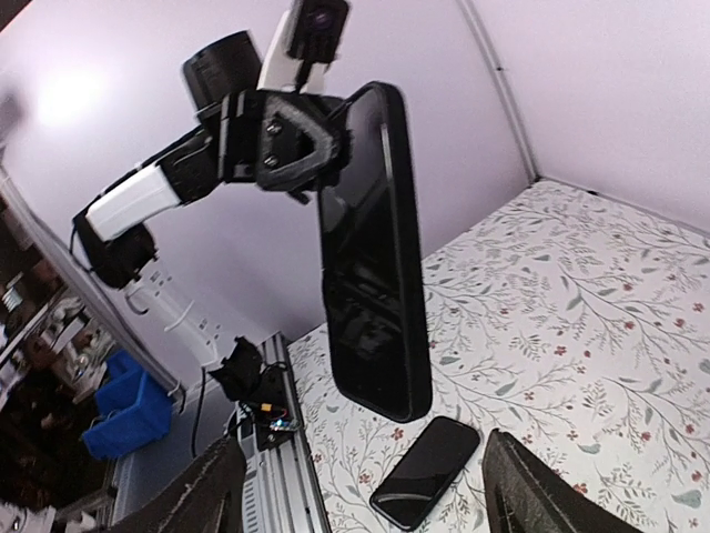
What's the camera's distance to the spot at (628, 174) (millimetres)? Approx. 567 millimetres.
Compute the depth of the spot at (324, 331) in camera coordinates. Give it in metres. Approx. 0.770 metres.
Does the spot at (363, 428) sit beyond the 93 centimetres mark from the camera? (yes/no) No.
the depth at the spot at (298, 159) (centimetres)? Approx. 21.0 centimetres.
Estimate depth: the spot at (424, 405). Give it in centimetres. Approx. 14.6 centimetres.
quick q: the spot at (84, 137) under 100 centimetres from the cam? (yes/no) Yes.
